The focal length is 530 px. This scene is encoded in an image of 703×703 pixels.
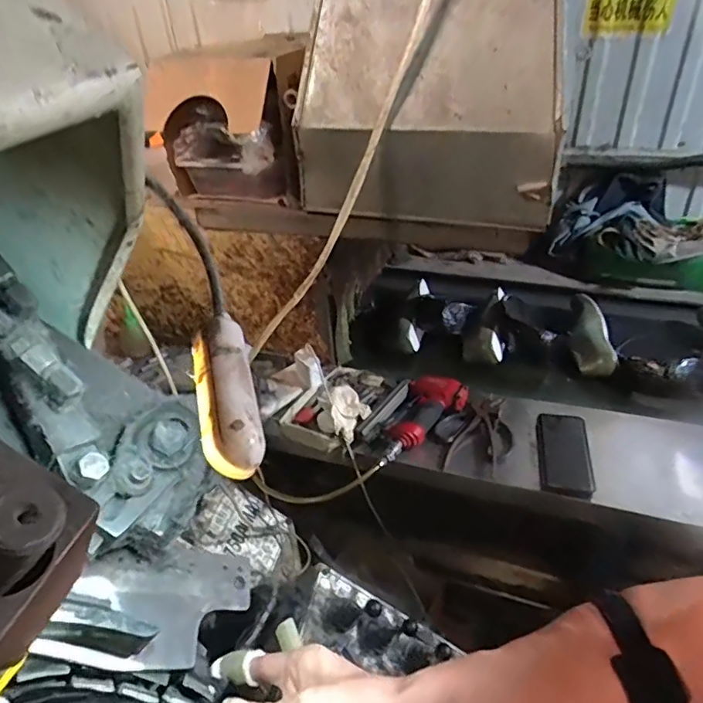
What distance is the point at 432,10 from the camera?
78.4cm

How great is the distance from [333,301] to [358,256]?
134mm

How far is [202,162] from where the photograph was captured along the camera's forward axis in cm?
102.8

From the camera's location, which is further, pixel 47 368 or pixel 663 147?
pixel 663 147

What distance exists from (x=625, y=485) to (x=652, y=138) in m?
0.857

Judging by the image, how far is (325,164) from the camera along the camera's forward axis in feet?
2.951

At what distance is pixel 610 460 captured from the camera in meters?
0.890

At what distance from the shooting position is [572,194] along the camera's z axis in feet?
4.542

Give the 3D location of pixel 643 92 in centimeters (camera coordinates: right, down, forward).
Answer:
(71.8, -63.6, 130.4)

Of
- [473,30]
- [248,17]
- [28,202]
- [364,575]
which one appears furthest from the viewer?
[364,575]

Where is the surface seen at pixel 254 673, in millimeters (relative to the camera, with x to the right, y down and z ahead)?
(-78, 259, 428)

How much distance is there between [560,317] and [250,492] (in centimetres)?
77.1

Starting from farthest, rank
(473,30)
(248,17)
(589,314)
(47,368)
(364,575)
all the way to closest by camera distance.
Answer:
(364,575), (589,314), (248,17), (473,30), (47,368)

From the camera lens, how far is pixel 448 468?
922 millimetres

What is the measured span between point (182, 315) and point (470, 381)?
0.671 m

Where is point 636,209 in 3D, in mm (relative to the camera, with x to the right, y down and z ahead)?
(696, -346, 1296)

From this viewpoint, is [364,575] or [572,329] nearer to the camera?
[572,329]

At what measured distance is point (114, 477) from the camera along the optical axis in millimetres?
362

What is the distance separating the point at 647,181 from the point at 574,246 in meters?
0.216

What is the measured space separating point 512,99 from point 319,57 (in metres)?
0.307

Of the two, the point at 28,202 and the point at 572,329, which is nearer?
the point at 28,202

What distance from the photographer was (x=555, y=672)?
0.373 metres

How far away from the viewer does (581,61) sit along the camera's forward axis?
1.221 m
